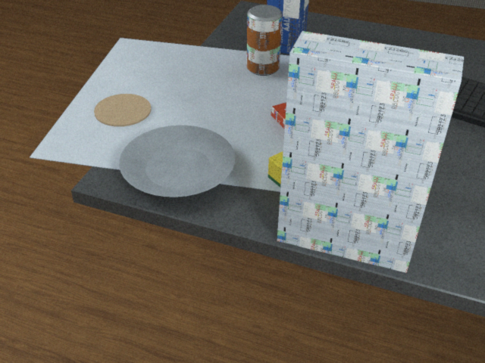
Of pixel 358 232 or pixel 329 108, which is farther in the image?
pixel 358 232

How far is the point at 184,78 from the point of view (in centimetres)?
118.0

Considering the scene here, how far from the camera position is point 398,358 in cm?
170.5

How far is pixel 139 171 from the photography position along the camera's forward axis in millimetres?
947

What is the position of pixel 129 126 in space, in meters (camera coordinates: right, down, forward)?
(-0.197, -0.096, 1.054)

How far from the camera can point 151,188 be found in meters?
0.907

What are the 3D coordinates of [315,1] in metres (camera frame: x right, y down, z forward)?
(0.432, -1.067, 3.546)

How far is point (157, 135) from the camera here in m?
1.006

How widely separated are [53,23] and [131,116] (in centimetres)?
249.0

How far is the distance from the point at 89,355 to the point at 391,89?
135.2 centimetres

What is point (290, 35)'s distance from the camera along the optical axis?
1232 millimetres

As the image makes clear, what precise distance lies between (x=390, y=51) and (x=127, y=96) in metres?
0.597

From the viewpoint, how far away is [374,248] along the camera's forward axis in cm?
79.5

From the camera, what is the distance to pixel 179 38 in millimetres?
3172

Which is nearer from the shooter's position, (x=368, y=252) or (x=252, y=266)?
(x=368, y=252)

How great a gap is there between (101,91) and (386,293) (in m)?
1.158

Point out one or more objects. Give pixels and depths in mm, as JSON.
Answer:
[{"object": "coaster", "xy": [122, 110], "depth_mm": 1086}, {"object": "plate", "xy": [176, 160], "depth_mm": 976}]

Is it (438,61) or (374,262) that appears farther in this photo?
(374,262)
